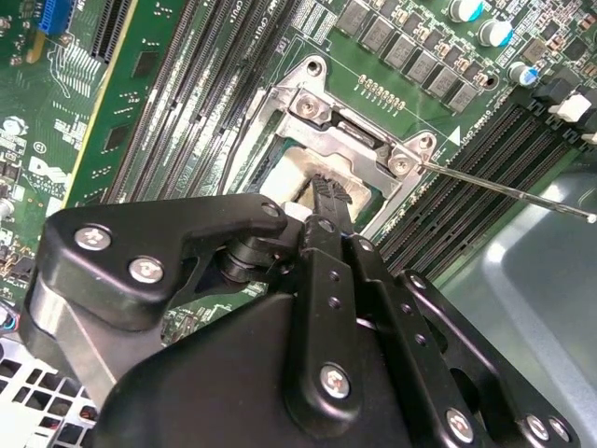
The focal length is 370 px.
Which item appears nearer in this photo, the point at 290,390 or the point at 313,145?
the point at 290,390

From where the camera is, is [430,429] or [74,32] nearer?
[430,429]

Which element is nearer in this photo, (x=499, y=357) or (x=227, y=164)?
(x=499, y=357)

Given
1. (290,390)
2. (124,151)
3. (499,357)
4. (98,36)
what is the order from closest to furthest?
1. (290,390)
2. (499,357)
3. (98,36)
4. (124,151)

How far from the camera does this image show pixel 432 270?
0.624 ft

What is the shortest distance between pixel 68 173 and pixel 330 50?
123mm

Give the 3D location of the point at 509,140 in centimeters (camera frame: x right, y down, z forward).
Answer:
(8.9, -3.4, 15.2)

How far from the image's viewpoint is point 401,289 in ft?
0.336

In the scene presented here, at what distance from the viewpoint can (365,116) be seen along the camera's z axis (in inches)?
5.90

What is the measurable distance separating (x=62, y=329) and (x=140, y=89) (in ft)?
0.304

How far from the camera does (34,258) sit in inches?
7.36

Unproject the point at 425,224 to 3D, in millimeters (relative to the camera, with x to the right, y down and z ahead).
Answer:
(61, 1, 176)

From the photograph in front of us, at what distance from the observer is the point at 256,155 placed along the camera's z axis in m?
0.156

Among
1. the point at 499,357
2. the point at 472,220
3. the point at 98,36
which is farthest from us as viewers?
the point at 472,220

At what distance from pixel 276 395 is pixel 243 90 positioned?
0.115 m

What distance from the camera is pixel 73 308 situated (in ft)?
0.214

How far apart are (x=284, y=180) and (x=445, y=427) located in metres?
0.111

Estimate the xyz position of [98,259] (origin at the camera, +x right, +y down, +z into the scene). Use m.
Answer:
(-0.035, 0.006, 0.065)

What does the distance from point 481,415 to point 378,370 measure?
0.033 meters

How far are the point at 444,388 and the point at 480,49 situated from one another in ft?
0.403

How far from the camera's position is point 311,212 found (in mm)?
140

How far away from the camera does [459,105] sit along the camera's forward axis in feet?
0.464

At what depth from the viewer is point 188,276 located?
9.3 cm
